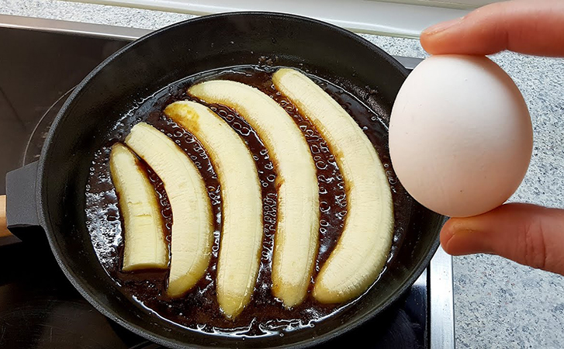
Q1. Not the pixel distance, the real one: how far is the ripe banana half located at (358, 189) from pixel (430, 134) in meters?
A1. 0.120 m.

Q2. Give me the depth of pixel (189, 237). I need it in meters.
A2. 0.486 m.

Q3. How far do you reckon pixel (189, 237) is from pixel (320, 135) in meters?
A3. 0.126 m.

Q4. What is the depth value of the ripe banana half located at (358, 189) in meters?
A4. 0.499 m.

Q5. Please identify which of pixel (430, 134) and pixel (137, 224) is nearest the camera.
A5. Pixel (430, 134).

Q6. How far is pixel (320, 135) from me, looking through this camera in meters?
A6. 0.541 m.

